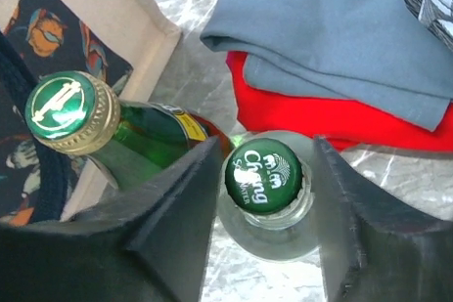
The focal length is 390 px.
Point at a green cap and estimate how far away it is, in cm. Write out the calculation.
Position in the image: (263, 171)
Edges: (225, 176), (301, 176)
Size in pixels = 301 - 225 = 76 px
Real size: about 2.6 cm
Depth = focal length * real size / size in pixels = 390 * 2.6 / 76 = 13.3 cm
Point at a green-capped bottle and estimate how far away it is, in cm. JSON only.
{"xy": [76, 114], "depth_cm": 12.5}
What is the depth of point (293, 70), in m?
0.273
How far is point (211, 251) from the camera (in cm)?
28.5
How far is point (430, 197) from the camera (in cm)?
28.3
